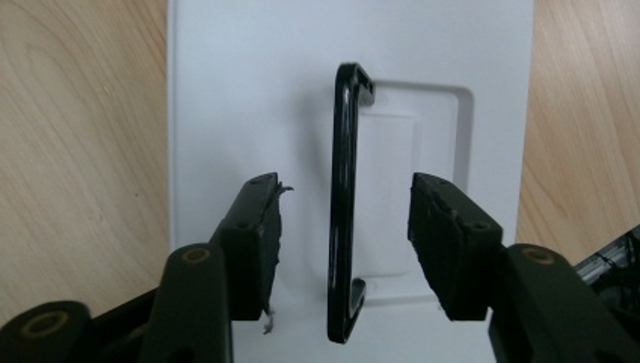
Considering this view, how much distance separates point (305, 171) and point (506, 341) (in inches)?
4.13

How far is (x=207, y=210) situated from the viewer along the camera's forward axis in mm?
146

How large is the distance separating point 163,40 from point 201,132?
57 millimetres

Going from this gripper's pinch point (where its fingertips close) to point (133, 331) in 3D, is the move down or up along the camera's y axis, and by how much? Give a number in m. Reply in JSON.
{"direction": "down", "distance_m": 0.023}

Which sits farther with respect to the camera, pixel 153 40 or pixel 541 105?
pixel 541 105

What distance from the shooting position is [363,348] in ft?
0.549

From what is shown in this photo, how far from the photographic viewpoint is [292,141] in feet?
0.492

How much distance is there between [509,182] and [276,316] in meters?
0.139

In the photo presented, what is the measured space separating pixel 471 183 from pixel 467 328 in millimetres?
79

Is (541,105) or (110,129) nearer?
(110,129)

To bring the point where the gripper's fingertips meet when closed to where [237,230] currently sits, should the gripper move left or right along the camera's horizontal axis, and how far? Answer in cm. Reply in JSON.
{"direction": "left", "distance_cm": 2.7}

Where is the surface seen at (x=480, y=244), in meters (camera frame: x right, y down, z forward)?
(0.035, 0.014, 0.071)

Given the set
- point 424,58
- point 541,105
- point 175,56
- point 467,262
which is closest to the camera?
point 467,262

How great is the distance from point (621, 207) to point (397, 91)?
0.188m

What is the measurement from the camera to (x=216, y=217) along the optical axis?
0.147 meters

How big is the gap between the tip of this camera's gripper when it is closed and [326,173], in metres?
0.044

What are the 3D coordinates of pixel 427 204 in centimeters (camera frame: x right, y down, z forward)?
(3.0, 0.7, 9.1)

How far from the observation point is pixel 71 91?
0.155m

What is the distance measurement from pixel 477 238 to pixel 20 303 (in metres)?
0.207

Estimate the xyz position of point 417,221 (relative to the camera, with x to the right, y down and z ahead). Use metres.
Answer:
(0.029, 0.012, 0.098)

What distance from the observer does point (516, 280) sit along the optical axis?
0.202ft

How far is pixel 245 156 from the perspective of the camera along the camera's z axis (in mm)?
146

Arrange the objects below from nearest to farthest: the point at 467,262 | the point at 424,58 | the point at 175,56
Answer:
1. the point at 467,262
2. the point at 175,56
3. the point at 424,58

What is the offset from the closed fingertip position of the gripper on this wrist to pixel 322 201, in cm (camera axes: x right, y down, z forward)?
(-0.7, 0.3, 4.3)

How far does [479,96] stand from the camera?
0.545ft

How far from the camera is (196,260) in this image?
2.64 inches
